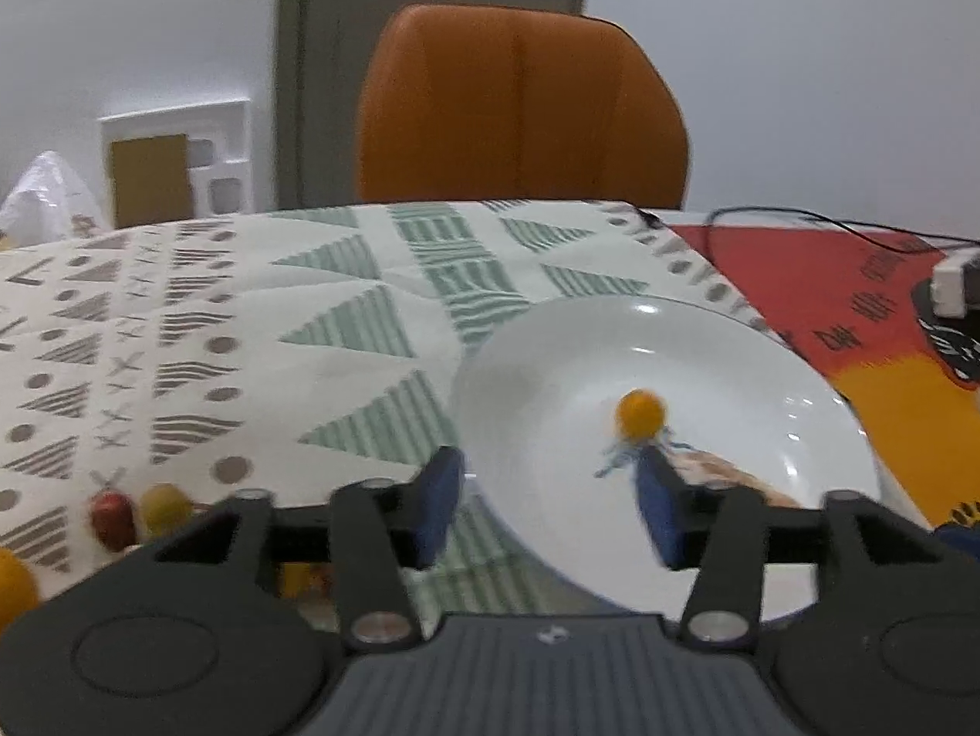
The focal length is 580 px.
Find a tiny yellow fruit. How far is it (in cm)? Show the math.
Pixel: (640, 412)
Edge pixels: (616, 415), (664, 415)
Span in the image = 664 - 616 = 48 px
Real span ≈ 2.4 cm
Depth = focal length × real span / span in the image = 580 × 2.4 / 48 = 29.0 cm
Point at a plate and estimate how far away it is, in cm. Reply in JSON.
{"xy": [532, 405], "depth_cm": 28.5}
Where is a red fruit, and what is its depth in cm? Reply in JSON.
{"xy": [113, 520], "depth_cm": 17.3}
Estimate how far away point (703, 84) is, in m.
1.17
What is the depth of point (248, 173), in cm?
142.6
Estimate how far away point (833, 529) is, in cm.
8.1
